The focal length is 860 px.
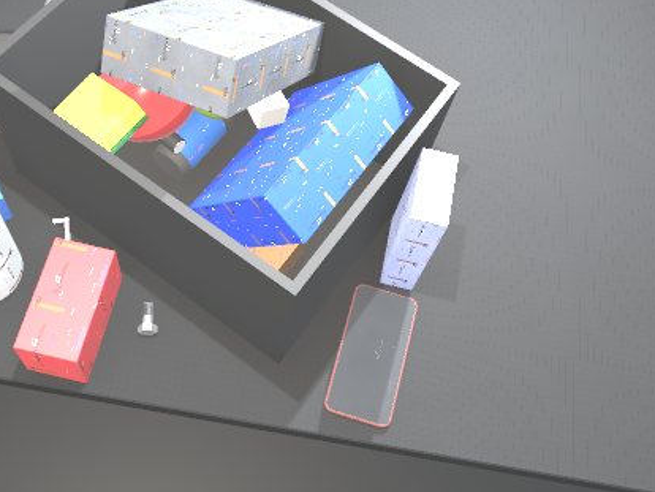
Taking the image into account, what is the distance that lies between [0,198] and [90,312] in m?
0.189

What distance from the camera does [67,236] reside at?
1.010 metres

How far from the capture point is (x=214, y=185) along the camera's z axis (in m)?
0.958

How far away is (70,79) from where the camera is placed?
3.273ft

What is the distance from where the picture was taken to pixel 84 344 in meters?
0.890

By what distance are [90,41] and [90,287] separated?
11.56 inches

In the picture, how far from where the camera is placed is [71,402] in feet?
6.085

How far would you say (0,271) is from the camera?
919 mm

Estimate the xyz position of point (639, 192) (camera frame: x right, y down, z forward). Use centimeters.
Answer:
(40.8, -7.1, 113.7)

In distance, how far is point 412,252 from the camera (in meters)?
0.947

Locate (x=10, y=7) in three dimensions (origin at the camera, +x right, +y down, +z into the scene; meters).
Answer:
(-0.432, -0.325, 1.139)

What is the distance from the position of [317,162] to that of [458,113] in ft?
1.186

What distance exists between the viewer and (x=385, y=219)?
1.049m

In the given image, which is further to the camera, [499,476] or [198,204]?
[499,476]

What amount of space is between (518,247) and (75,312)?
539mm
